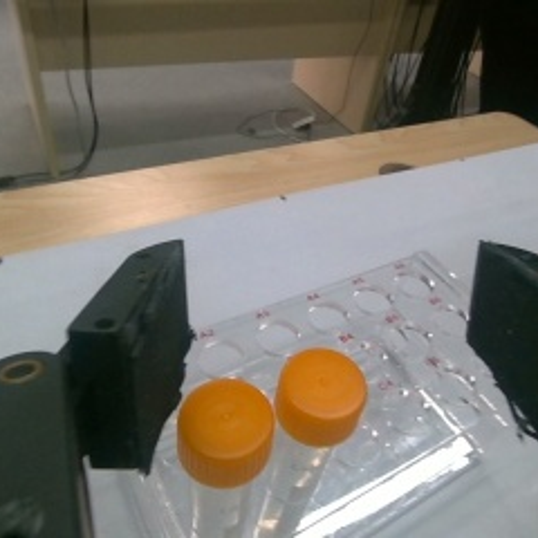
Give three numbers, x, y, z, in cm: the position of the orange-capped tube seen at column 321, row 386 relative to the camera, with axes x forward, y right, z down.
(11.1, 1.0, 2.7)

